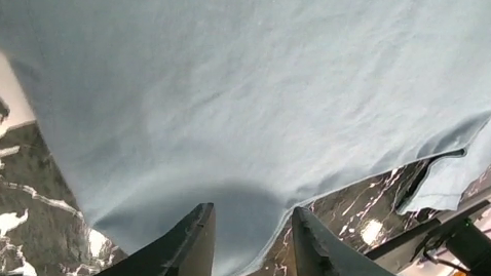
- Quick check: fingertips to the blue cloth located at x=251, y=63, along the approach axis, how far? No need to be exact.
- 7 centimeters.
